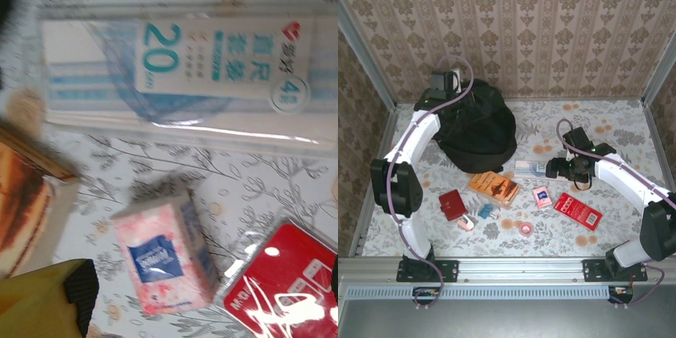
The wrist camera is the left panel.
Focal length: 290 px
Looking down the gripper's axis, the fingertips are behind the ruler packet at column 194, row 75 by 123 mm.
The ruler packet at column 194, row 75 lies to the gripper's left.
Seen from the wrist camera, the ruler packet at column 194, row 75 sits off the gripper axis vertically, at 44 mm up.
